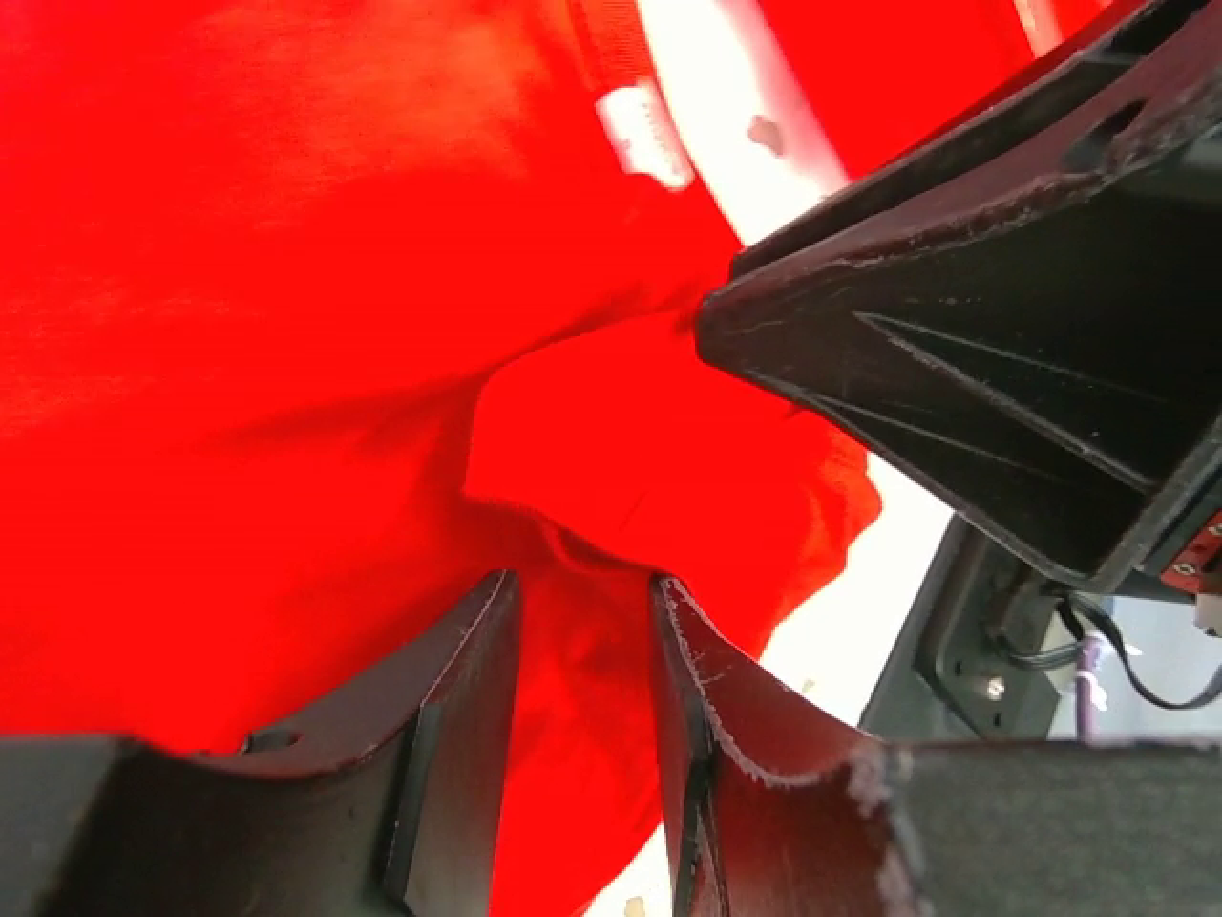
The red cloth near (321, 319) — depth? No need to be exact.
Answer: About 6 inches.
